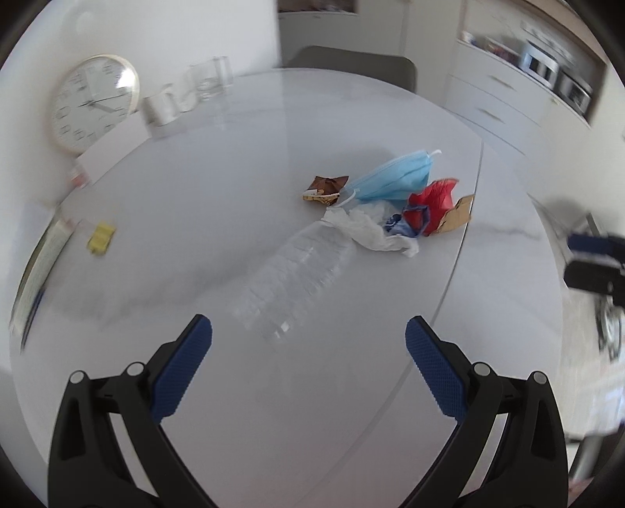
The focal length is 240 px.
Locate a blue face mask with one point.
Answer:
(395,177)

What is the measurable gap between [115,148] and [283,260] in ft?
1.65

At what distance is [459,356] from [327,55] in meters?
0.93

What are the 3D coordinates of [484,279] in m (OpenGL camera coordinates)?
(0.228, -0.031, -0.249)

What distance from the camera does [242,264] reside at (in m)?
0.27

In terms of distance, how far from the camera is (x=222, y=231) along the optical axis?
295 mm

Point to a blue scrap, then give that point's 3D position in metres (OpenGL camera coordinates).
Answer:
[406, 226], at (0.110, 0.032, -0.254)

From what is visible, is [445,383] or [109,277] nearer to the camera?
[445,383]

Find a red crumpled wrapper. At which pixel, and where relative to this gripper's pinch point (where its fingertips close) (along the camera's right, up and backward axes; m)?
[435,195], offset (0.157, 0.108, -0.130)

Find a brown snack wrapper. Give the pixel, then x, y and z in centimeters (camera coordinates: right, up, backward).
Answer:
[324, 189], at (2.1, 8.3, -29.8)

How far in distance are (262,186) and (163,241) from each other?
16.2 centimetres

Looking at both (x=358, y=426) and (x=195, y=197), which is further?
(x=195, y=197)

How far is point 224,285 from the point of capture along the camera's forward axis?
0.839ft

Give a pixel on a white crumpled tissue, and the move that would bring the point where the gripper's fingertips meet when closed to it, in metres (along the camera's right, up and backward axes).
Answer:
(375, 230), offset (0.073, 0.061, -0.123)

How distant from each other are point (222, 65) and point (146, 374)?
744 millimetres

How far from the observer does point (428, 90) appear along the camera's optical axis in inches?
54.37

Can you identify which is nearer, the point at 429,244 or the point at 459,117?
the point at 429,244

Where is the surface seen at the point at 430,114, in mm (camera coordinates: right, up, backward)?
(310, 355, -476)

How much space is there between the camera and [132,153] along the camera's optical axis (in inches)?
16.91

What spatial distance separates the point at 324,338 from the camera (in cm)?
22.5

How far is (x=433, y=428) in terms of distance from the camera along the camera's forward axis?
168 mm

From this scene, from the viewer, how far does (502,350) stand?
0.20 m

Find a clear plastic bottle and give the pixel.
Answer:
[297,274]
